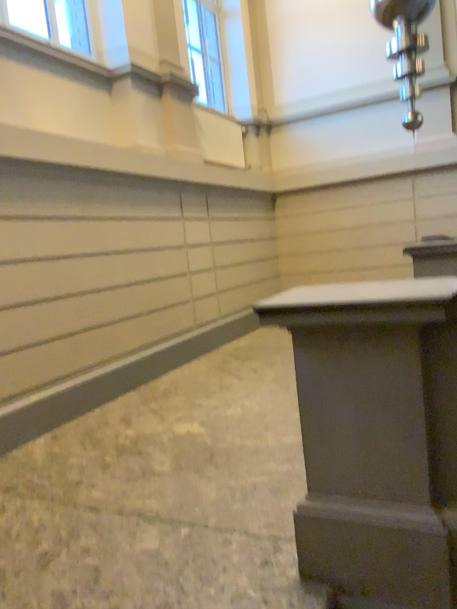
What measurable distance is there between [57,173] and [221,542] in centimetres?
299

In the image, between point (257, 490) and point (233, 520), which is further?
point (257, 490)

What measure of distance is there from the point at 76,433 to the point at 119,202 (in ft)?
6.92

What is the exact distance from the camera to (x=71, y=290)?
3.97m

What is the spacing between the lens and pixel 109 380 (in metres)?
4.28

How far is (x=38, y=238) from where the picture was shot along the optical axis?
12.1ft

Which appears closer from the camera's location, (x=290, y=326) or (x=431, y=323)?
(x=431, y=323)

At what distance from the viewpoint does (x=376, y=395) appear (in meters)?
1.59

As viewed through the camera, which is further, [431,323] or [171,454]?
[171,454]

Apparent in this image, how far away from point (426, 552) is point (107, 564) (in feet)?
3.88

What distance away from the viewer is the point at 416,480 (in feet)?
5.17

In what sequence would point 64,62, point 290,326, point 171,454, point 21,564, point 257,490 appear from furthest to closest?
1. point 64,62
2. point 171,454
3. point 257,490
4. point 21,564
5. point 290,326

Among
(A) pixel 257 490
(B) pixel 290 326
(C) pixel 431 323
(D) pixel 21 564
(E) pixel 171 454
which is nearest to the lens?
(C) pixel 431 323

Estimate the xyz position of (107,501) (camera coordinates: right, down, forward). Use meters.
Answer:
(-0.59, 1.00, 2.47)

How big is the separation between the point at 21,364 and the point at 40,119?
2.09 metres

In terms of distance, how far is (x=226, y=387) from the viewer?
13.9 feet

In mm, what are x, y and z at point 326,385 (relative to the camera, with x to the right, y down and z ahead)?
(322, 286, 1651)

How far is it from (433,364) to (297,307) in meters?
0.44

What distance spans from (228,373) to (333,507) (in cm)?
307

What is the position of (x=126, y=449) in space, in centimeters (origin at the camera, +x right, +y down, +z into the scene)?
(-62, 93, 310)

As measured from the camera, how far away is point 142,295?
15.9ft

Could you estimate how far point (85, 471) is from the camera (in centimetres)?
286

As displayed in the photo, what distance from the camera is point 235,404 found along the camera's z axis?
3.76m
